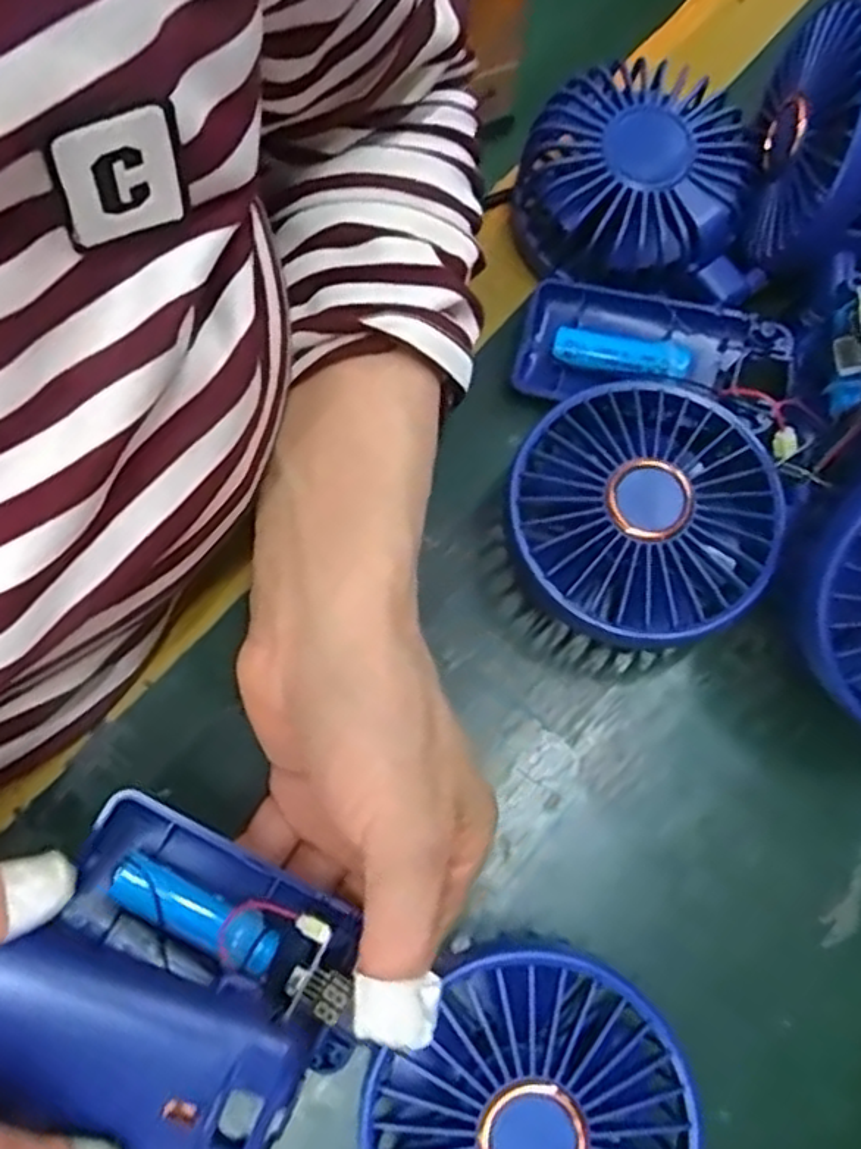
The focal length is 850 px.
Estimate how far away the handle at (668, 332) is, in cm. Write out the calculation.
Endpoints: (521, 332), (787, 384)
True size ≈ 9.9 cm
Size in the image = √((787 − 521)² + (384 − 332)²) = 271 px
Distance from the camera = focal length × true size ÷ size in the image = 850 × 9.9 ÷ 271 = 31.1 cm
